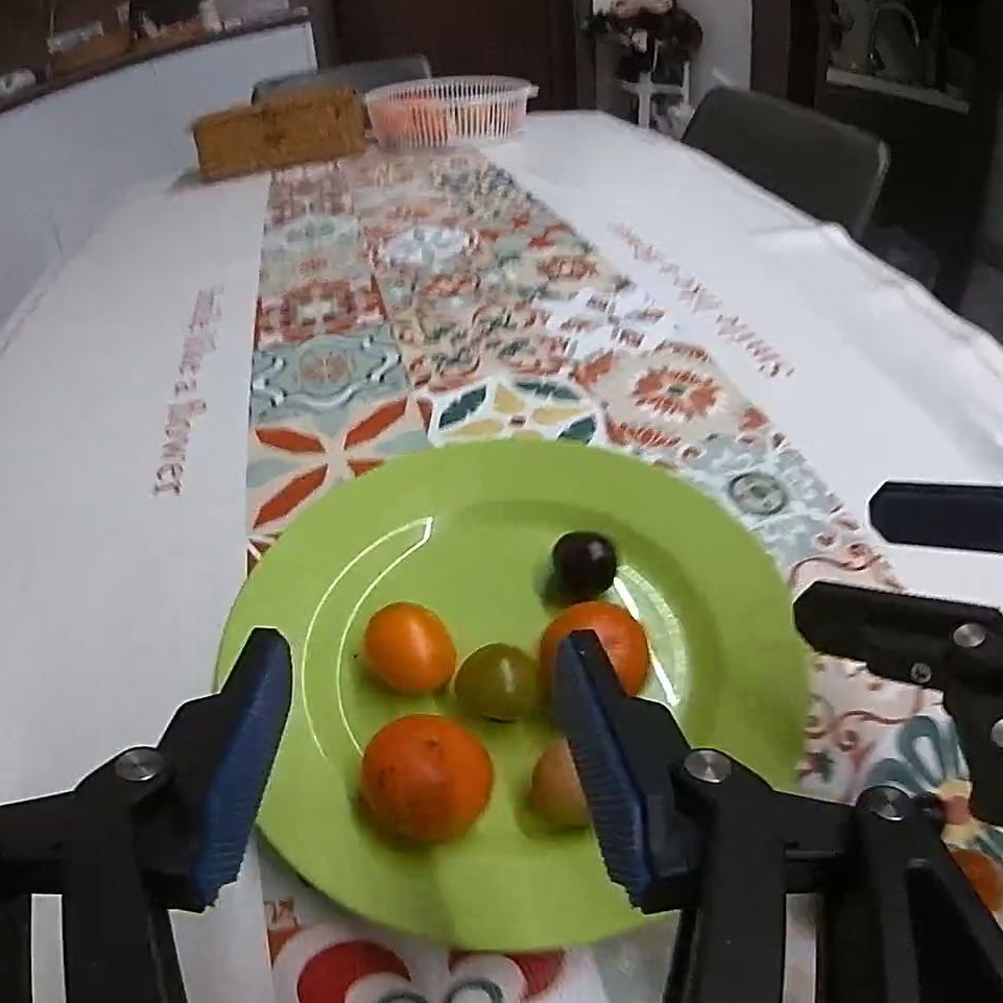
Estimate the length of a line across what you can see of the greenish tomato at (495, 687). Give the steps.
Actual size ≈ 2.7 cm
Endpoints: (492, 642), (499, 723)
Size in the image = √((499 − 492)² + (723 − 642)²) = 81 px
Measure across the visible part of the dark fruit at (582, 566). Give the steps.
Actual size ≈ 2.5 cm
Endpoints: (552, 566), (617, 566)
Size in the image = 617 − 552 = 65 px
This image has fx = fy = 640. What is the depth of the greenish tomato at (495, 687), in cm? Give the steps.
Distance from the camera = focal length × actual size / size in the image = 640 × 2.7 / 81 = 21.3 cm
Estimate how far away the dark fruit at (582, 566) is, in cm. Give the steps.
Distance from the camera = focal length × actual size / size in the image = 640 × 2.5 / 65 = 24.6 cm
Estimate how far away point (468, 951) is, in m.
0.156
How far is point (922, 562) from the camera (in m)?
0.238
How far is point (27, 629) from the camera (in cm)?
26.4
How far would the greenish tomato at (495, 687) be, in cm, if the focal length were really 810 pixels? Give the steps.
Distance from the camera = focal length × actual size / size in the image = 810 × 2.7 / 81 = 27.0 cm
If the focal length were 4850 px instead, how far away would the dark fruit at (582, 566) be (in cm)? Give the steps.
Distance from the camera = focal length × actual size / size in the image = 4850 × 2.5 / 65 = 186.5 cm
